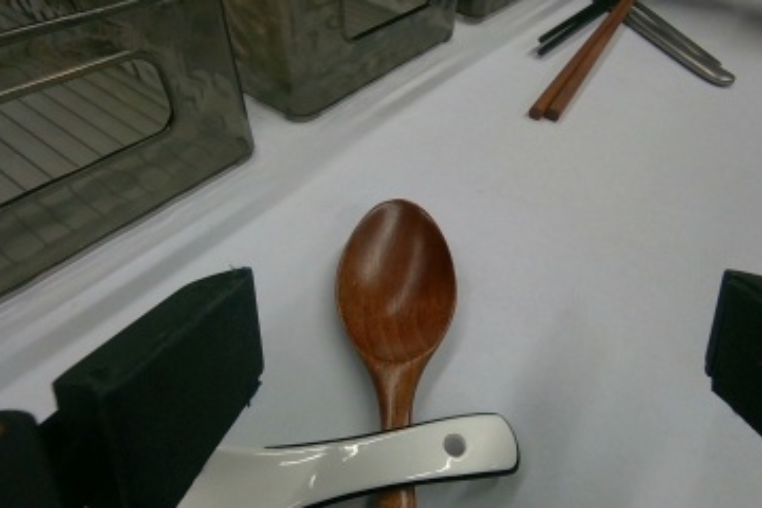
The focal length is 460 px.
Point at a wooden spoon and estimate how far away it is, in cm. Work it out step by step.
Pixel: (396, 291)
Edge pixels: (348, 331), (456, 292)
Span in pixels = sqrt((456 - 348)^2 + (331 - 292)^2) = 115 px
True span ≈ 4.0 cm
Depth = focal length * true span / span in pixels = 460 * 4.0 / 115 = 16.0 cm
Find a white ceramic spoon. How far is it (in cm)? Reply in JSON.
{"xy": [462, 447], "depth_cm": 12.6}
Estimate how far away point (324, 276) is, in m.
0.177
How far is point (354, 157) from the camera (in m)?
0.225
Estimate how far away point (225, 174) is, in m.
0.207
